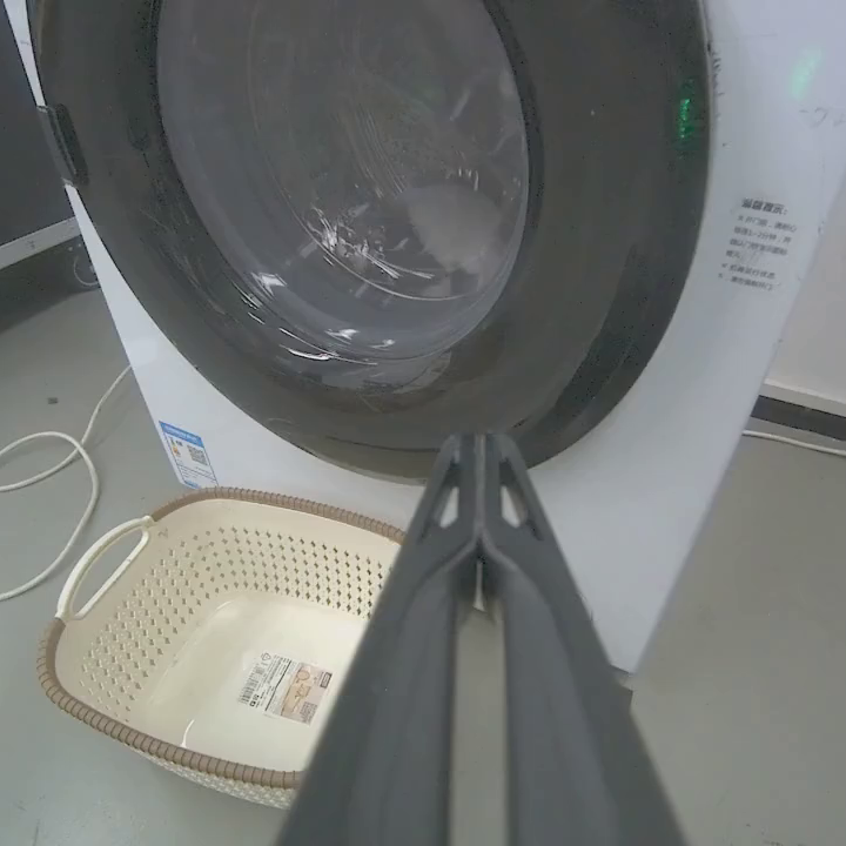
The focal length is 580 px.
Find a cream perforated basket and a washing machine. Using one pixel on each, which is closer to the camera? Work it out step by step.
Cream perforated basket: at (194, 662), depth ≈ 60.1 cm
Washing machine: at (455, 209), depth ≈ 41.0 cm
Depths: 41.0 < 60.1
Closer to the camera: washing machine
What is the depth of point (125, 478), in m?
0.81
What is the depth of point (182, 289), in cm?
48.7
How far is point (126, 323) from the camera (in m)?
0.60
